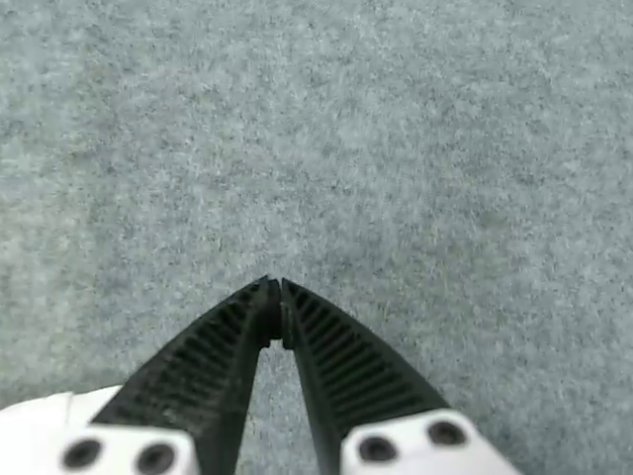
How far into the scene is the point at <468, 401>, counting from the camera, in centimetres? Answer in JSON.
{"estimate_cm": 18}

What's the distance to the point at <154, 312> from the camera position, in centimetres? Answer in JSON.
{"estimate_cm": 17}

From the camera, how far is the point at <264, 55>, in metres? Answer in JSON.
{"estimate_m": 0.21}

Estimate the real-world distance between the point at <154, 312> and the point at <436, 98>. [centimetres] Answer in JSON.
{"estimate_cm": 16}

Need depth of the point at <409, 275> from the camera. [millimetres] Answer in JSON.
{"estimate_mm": 189}

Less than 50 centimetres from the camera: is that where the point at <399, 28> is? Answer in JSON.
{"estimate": true}

